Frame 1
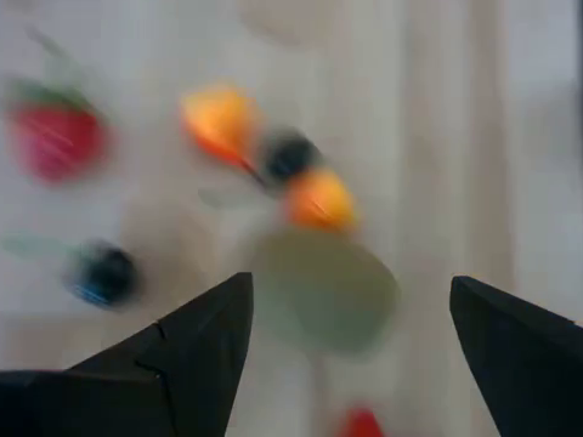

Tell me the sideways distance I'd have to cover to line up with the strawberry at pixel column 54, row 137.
I'd say 107 millimeters to the left.
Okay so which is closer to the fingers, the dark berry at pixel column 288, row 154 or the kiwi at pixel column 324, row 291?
The kiwi is nearest.
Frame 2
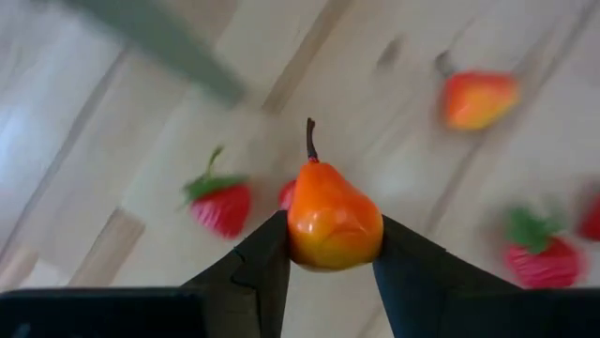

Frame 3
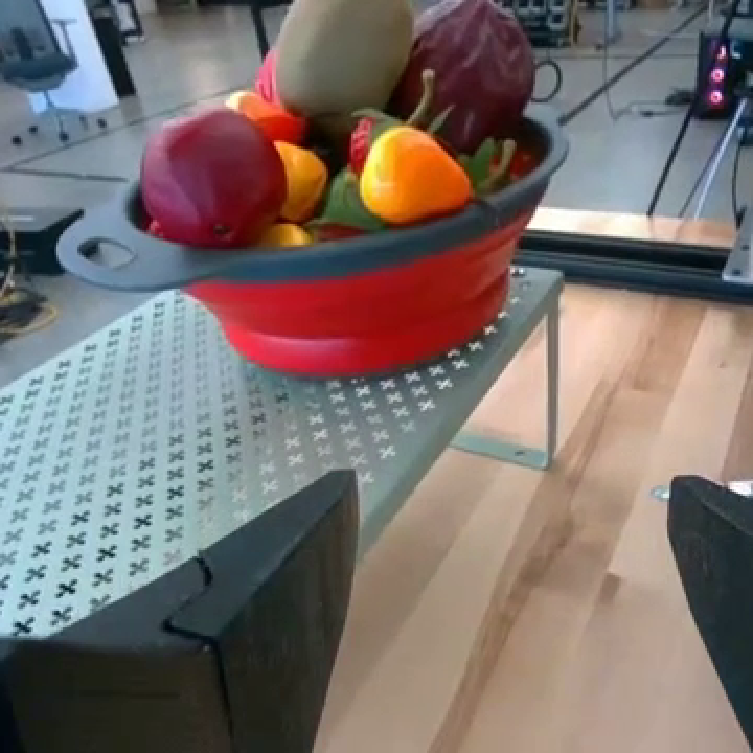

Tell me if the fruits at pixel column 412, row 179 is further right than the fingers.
No
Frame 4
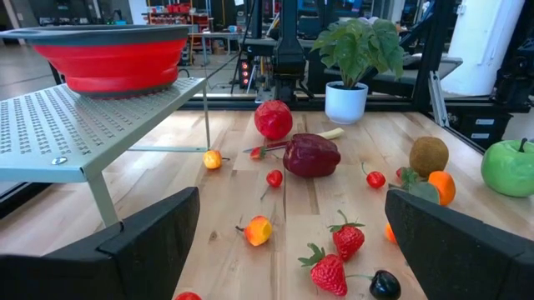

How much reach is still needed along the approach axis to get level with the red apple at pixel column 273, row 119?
Roughly 425 millimeters ahead of the tips.
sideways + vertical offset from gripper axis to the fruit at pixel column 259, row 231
22 millimeters to the left and 125 millimeters down should do it.
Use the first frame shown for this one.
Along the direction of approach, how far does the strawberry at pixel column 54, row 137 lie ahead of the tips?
47 millimeters or so.
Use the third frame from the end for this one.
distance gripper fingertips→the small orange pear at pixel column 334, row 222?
Around 25 millimeters to the small orange pear at pixel column 334, row 222.
